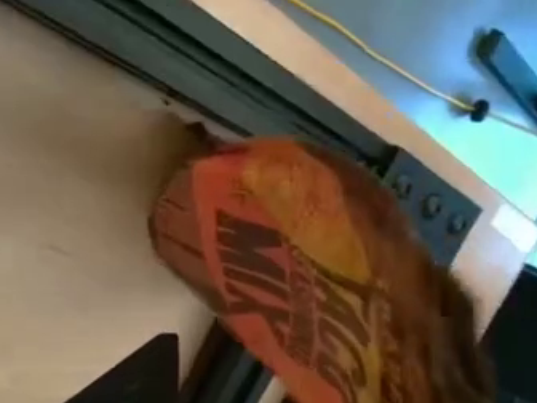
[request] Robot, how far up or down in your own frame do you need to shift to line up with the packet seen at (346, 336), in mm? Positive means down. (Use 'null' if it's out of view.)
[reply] -9
